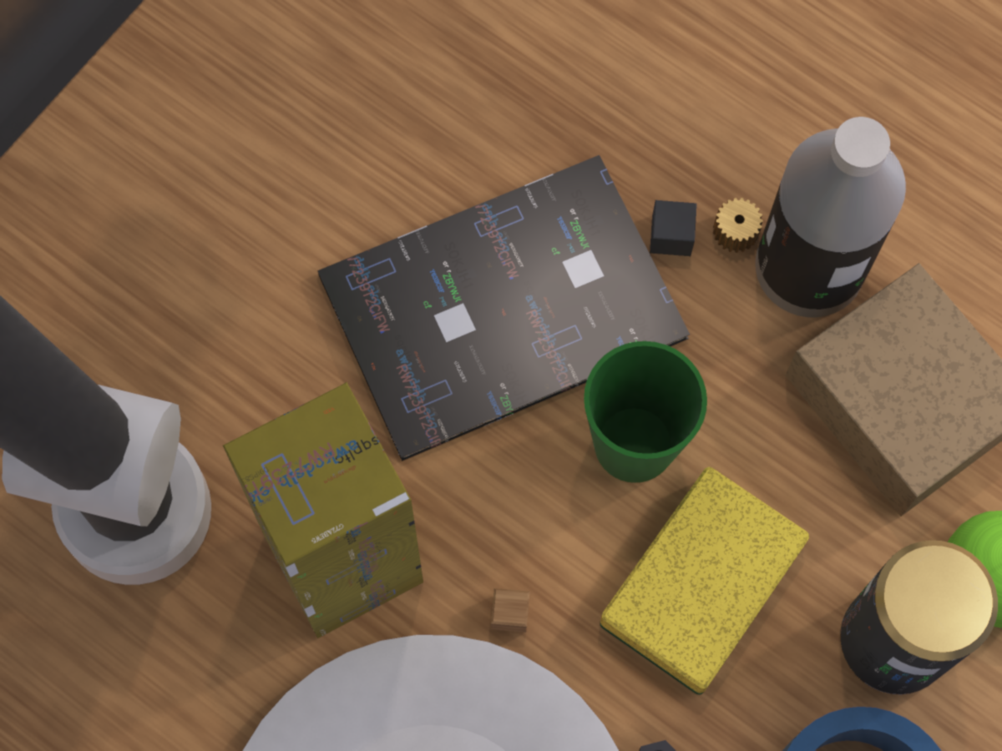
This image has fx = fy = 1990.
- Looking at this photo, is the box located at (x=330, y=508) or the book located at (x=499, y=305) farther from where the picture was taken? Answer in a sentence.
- The book is further away.
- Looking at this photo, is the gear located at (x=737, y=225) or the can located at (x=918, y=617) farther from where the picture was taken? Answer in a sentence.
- The gear is further away.
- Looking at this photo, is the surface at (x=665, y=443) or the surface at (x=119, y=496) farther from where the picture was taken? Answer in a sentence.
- The surface at (x=665, y=443) is further away.
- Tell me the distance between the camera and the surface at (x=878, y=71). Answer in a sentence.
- It's roughly 1.30 m from the lens.
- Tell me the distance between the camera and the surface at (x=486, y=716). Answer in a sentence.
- That's 1.16 m.
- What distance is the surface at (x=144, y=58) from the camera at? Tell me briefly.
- Close to 1.30 m.
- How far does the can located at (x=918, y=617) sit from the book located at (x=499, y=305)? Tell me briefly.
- Best guess: 0.33 m.
